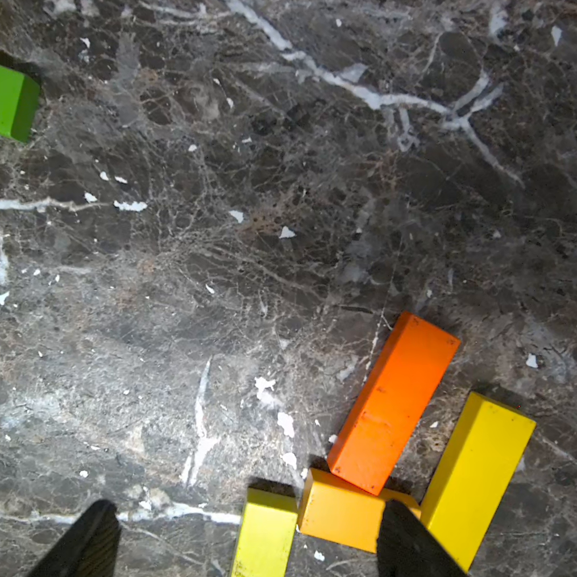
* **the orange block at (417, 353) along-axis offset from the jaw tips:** 102 mm.
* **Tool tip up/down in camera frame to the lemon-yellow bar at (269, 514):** Down.
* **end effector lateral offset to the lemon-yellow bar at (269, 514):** Right 13 mm.
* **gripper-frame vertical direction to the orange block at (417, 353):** Down.
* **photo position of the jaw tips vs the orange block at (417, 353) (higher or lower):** Lower.
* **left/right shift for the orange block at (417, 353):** Right 88 mm.
